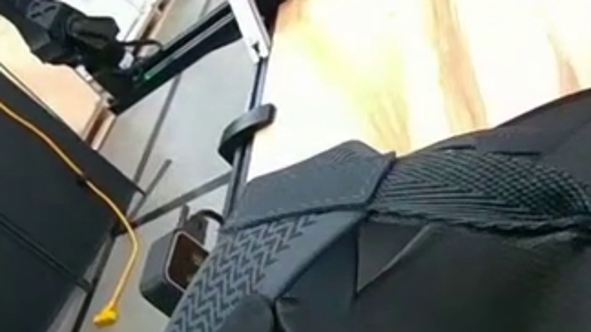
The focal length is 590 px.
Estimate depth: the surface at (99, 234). about 243 cm
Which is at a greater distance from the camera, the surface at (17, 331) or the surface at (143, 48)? the surface at (17, 331)
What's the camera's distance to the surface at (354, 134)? about 43 cm
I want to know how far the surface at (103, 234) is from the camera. about 244 cm
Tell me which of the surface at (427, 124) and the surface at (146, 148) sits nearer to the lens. the surface at (427, 124)
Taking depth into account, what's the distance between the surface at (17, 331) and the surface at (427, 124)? about 212 cm
